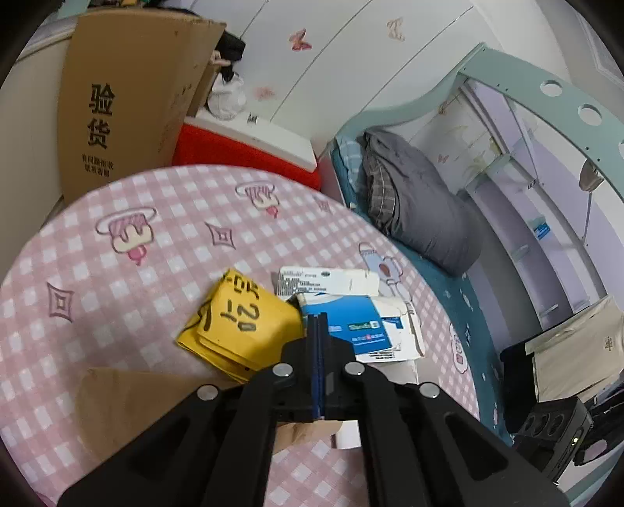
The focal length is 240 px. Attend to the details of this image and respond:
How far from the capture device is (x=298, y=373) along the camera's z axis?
83 millimetres

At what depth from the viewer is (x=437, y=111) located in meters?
1.143

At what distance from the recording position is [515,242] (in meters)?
1.191

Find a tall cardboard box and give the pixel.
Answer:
[117, 97]

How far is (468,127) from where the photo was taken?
120.1 centimetres

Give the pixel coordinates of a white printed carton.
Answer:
[327, 279]

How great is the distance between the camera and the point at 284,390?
0.075 m

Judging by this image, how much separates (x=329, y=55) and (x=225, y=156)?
75.1 centimetres

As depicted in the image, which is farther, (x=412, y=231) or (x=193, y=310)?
(x=412, y=231)

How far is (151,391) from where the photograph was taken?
3.69 inches

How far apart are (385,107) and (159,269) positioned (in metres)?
1.443

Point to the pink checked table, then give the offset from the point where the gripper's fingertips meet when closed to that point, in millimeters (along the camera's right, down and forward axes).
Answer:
[117,272], offset (-131, -27, -11)

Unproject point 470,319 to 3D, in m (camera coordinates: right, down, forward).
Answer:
(0.919, 0.344, 1.159)

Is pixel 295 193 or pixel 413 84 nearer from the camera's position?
pixel 295 193

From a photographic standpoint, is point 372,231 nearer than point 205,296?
No

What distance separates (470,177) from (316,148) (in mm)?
1270

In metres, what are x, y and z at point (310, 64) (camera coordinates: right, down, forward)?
(-0.019, -1.000, 0.923)

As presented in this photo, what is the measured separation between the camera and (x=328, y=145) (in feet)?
4.341

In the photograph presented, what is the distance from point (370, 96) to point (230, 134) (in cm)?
79.3

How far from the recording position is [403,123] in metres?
1.226

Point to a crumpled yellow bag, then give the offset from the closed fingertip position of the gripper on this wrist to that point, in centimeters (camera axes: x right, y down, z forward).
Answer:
[241,323], offset (-4.1, 0.1, -0.1)

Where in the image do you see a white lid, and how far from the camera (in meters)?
(273, 140), 1.035 meters
